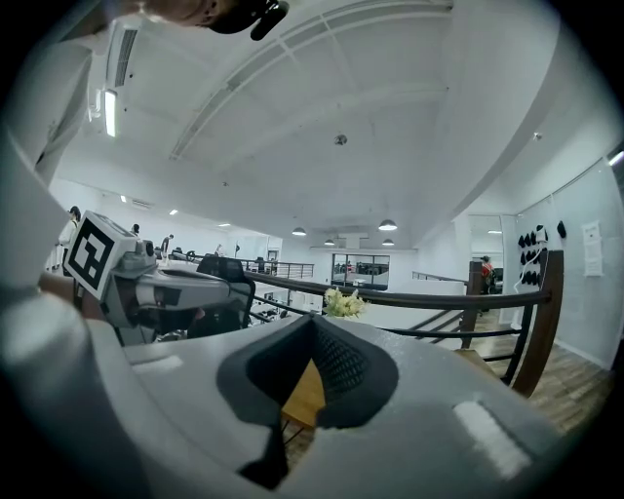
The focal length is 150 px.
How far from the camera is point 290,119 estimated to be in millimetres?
2066

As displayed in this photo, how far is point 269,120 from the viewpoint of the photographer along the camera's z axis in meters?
2.07

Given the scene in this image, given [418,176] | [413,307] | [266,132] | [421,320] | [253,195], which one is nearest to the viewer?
[413,307]

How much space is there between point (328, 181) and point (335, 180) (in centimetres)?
20.9

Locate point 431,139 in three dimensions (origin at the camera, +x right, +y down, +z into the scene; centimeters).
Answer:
(222.2, -197.4, 194.0)

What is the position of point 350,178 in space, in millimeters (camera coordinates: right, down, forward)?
(950, -1665, 3437)

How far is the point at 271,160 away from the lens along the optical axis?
3030 millimetres

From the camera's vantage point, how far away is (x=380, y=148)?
2450 millimetres

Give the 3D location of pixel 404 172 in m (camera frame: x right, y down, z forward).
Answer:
(2.138, -1.690, 2.909)

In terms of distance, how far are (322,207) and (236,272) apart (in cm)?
418.1

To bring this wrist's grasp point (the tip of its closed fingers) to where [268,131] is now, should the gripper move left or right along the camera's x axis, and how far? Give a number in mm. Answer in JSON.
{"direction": "left", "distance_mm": 818}

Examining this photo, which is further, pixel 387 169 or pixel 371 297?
pixel 387 169

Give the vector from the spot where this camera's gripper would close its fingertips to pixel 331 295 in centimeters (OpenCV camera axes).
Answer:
(9.4, 17.4, 52.8)

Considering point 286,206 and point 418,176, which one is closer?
point 418,176

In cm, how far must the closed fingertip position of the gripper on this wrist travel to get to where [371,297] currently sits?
82.7

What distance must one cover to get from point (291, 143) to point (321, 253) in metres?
5.47

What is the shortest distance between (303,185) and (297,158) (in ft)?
3.13

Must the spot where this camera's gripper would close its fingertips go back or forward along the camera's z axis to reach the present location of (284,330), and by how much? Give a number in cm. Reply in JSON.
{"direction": "back", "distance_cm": 3.0}

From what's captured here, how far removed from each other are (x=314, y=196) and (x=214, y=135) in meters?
2.98

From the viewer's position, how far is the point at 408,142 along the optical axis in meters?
2.17

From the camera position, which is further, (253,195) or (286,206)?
(286,206)

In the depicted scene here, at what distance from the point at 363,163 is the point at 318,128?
125.1cm

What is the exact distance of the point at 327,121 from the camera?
207.0 centimetres

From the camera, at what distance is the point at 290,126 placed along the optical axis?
220.0 centimetres

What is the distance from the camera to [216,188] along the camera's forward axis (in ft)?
11.64

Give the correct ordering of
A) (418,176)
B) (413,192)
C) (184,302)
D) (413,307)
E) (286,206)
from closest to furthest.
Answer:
(184,302)
(413,307)
(418,176)
(413,192)
(286,206)

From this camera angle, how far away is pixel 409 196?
11.833ft
